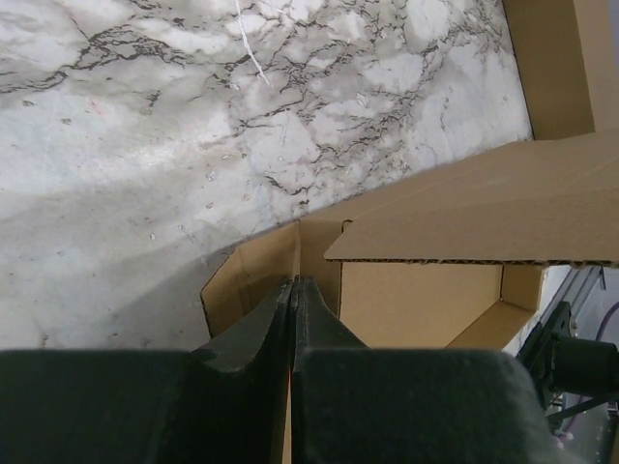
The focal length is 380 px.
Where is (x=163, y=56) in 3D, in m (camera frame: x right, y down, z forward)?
(-0.059, -0.072, 0.150)

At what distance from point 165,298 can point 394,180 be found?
166mm

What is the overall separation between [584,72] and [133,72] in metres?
0.439

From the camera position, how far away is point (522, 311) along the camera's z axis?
1.041 feet

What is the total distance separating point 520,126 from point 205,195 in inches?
15.80

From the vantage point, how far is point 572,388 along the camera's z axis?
1.357 ft

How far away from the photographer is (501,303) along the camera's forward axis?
332 mm

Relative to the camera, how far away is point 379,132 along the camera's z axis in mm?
244

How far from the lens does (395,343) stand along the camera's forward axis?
23.6cm

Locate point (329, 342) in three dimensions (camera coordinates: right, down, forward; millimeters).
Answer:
(4, 23, 82)

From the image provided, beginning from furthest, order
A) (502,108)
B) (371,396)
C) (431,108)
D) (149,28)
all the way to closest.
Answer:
(502,108) > (431,108) > (149,28) > (371,396)

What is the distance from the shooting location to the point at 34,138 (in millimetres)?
120

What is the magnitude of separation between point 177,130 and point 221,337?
0.328ft

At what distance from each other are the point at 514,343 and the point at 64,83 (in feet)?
1.394

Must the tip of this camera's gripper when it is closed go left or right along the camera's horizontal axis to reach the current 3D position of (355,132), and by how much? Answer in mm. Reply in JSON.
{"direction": "right", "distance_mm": 33}

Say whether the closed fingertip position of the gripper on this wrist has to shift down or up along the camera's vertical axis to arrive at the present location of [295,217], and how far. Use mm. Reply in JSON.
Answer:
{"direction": "up", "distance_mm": 28}

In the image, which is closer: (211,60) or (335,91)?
(211,60)

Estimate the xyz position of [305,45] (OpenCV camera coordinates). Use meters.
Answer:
(-0.004, -0.103, 0.202)

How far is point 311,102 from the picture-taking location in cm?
20.4

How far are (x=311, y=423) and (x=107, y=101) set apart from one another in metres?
0.143

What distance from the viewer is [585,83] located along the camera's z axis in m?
0.393

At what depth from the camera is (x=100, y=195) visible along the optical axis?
0.436 ft

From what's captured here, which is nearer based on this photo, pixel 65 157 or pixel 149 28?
pixel 65 157

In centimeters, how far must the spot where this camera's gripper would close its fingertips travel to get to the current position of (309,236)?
2.5

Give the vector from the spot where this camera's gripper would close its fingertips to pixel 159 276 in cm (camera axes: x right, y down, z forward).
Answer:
(-5.2, -0.3, -0.3)

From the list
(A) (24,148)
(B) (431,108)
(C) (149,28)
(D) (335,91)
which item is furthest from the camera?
(B) (431,108)

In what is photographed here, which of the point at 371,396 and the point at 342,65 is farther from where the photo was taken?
the point at 342,65
